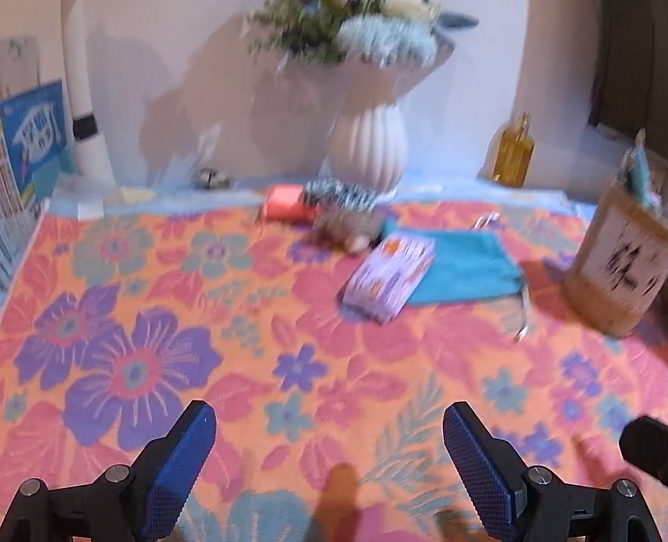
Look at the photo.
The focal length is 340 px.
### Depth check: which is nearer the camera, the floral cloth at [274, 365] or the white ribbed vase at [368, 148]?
The floral cloth is in front.

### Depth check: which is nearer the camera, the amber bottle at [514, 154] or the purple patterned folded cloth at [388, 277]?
The purple patterned folded cloth is in front.

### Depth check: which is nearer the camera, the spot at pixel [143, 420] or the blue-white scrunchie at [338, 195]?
The spot at pixel [143, 420] is in front.

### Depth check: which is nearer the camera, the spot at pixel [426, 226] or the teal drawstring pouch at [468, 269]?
The teal drawstring pouch at [468, 269] is in front.

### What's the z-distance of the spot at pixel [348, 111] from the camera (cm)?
I'd say 34.5 cm.

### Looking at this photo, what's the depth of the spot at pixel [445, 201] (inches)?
It's roughly 15.7 in from the lens.

